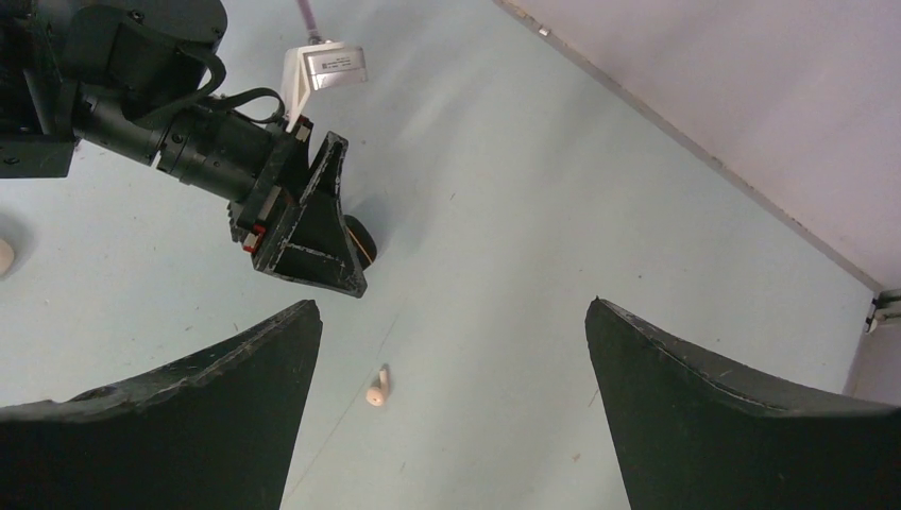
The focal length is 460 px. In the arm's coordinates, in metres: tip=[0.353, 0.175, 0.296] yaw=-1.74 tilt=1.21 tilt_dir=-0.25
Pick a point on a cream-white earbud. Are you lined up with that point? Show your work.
Cream-white earbud: pixel (376, 393)
Where the gripper would land if it went straight down: (390, 371)
Gap right in the image ≈ -0.012 m
Gap up in the image ≈ -0.018 m
Image right, in the arm's axes = (cos(yaw), sin(yaw)) = (cos(-1.74), sin(-1.74)) = (-0.168, -0.986)
Image up, in the arm's axes = (-sin(yaw), cos(yaw)) = (0.986, -0.168)
Move = gap right * image right + gap up * image up = -0.012 * (-0.168, -0.986) + (-0.018) * (0.986, -0.168) = (-0.016, 0.015) m
New position = tip + move = (0.353, 0.175) + (-0.016, 0.015) = (0.337, 0.190) m
Length of the move = sqrt((-0.016)^2 + 0.015^2) = 0.022 m
Lined up (within 0.02 m)? 0.022 >= 0.02, so no
